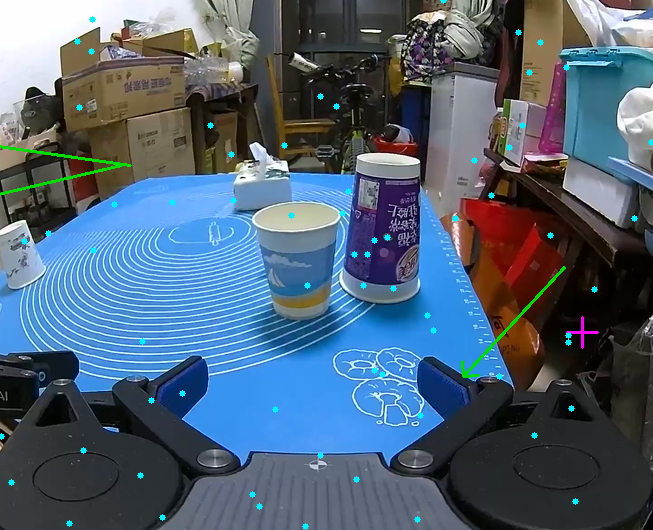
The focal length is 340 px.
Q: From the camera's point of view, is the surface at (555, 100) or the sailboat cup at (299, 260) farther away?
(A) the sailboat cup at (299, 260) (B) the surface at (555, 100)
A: (B)
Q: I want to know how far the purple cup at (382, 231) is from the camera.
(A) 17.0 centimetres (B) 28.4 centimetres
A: (B)
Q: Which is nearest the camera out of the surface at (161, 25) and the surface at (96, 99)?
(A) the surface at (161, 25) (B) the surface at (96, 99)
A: (B)
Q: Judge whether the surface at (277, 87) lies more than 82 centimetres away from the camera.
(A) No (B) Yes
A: (B)
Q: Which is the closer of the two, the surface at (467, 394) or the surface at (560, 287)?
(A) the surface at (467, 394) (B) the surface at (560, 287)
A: (A)
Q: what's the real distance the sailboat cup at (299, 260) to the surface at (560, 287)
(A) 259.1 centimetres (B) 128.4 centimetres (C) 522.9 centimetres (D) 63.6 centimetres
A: (D)
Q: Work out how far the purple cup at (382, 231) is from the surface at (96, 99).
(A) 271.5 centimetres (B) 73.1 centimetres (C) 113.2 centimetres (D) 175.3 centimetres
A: (C)
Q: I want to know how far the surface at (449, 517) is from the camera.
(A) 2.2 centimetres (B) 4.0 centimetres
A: (B)
